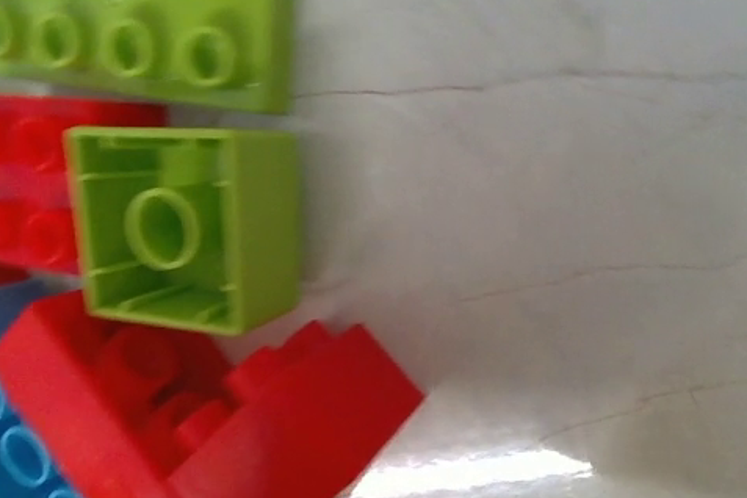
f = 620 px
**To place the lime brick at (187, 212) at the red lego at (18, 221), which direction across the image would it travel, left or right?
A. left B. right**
A.

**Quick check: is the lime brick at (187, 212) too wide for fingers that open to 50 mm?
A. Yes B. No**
B.

